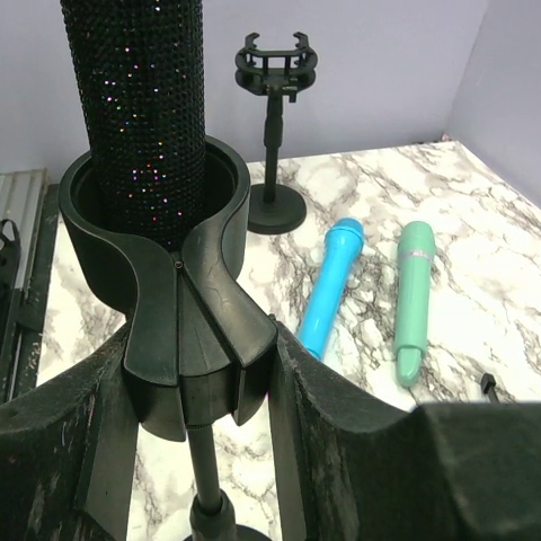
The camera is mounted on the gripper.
In image coordinates where x increases rightward, what sign, negative or positive, does the horizontal displacement from the black glitter microphone @ (135, 47) to the green microphone @ (416, 247) have?
Positive.

A person facing toward the camera: which side of the black glitter microphone @ (135, 47) is the blue microphone @ (346, 237) on for them, right or left?
Left.

To move the green microphone @ (416, 247) closer to the middle of the picture, which way would it have to go, right or left?
Left.

